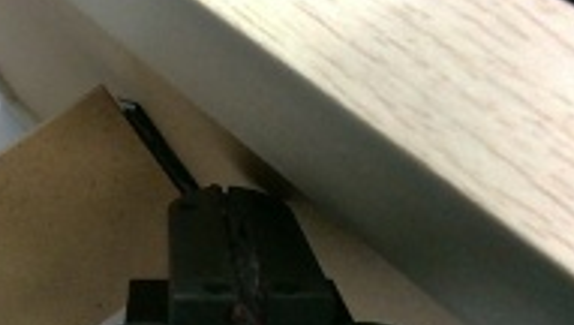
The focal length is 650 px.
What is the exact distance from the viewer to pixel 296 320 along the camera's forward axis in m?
0.081

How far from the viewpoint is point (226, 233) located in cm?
9.9

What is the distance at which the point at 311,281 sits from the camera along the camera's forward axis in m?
0.085

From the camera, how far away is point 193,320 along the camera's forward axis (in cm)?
8.0
